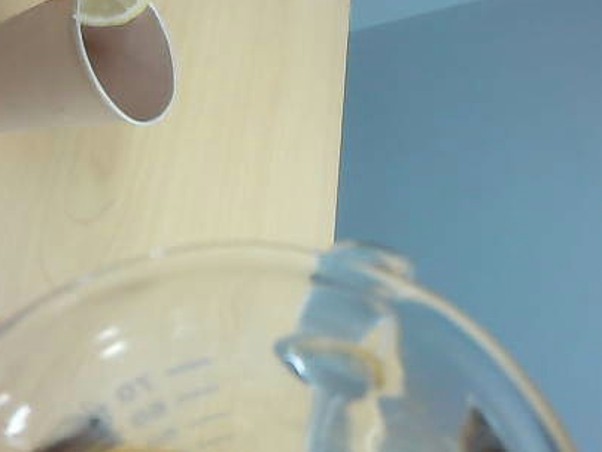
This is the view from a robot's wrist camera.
Operator: Is it the spot at (316, 139) or the spot at (510, 75) that's closer to the camera?
Robot: Pretty sure it's the spot at (316, 139).
Operator: Please report the distance between the lens and the spot at (459, 197).
Robot: Somewhere near 2.0 m.
Operator: When you look at this photo, can you tell me which of the two, the spot at (546, 114) or the spot at (76, 64), is positioned farther away from the camera that took it?
Robot: The spot at (546, 114) is further away.
Operator: Which of the spot at (398, 57) or the spot at (282, 82) is the shorter distance from the camera?
Robot: The spot at (282, 82), it seems.
Operator: I want to know how far the spot at (316, 139) is from the spot at (76, 64).
Robot: They're about 0.5 m apart.
Operator: If you measured straight from the spot at (510, 75) to the spot at (282, 82) with a ruler, what would you get?
Robot: I'd say 1.6 m.
